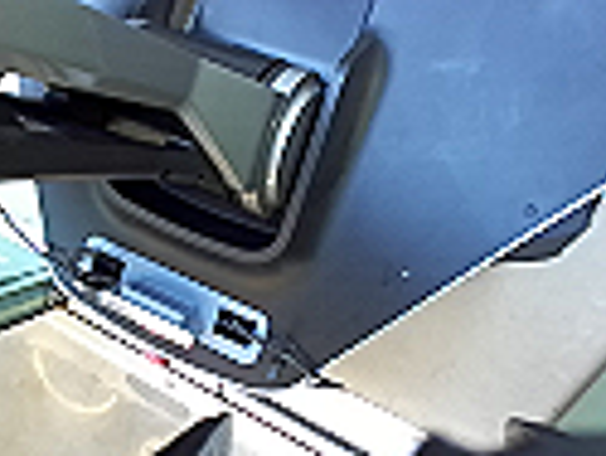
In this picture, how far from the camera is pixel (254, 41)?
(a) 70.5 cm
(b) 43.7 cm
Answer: (b)
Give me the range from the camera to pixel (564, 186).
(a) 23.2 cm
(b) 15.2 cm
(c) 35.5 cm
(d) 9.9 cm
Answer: (c)
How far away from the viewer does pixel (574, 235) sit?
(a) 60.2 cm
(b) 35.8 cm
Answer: (b)
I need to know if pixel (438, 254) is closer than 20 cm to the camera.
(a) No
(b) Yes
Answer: (a)
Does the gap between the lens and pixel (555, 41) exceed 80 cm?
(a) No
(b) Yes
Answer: (a)
